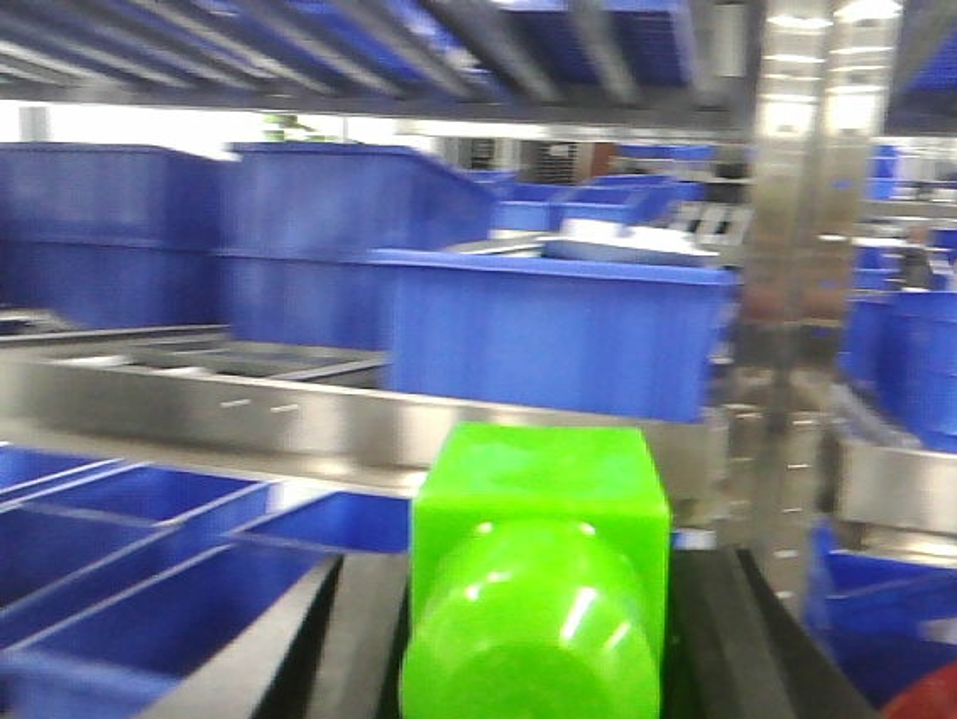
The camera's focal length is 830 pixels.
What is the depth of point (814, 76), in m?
0.784
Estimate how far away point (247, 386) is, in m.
0.906
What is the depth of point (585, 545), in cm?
9.6
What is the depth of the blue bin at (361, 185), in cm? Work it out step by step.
Physical size ≈ 14.1 cm
Opposite edges: (358, 252), (363, 145)
Size in the image = √((363 − 358)² + (252 − 145)²) = 107 px
Depth = focal length × physical size / size in the image = 830 × 14.1 / 107 = 109.4 cm
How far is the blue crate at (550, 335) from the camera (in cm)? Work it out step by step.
Physical size ≈ 33.9 cm
Opposite edges: (395, 326), (714, 346)
Size in the image = √((714 − 395)² + (346 − 326)²) = 320 px
Depth = focal length × physical size / size in the image = 830 × 33.9 / 320 = 87.9 cm
